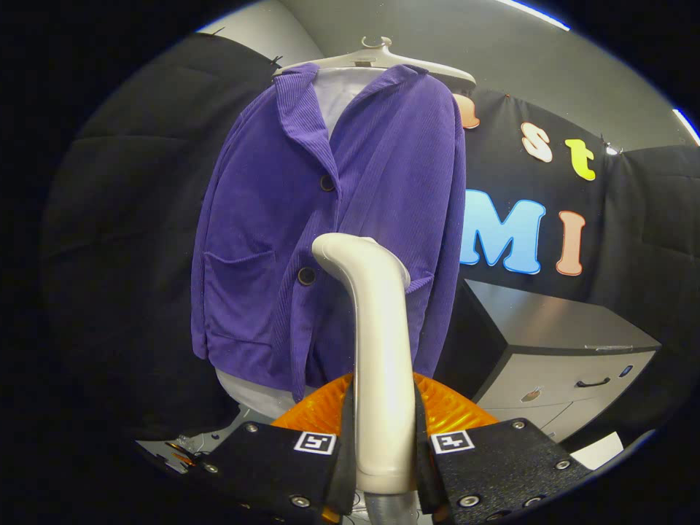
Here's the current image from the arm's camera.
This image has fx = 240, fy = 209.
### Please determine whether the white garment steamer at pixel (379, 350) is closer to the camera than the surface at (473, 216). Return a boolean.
True

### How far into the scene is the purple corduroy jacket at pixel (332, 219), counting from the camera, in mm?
It's roughly 264 millimetres from the lens.

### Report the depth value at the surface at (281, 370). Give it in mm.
That's 295 millimetres.

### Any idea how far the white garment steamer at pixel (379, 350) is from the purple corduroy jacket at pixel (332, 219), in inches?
Close to 7.5 inches.

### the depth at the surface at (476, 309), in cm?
Depth: 37.7 centimetres.

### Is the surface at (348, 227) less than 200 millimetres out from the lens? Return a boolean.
False

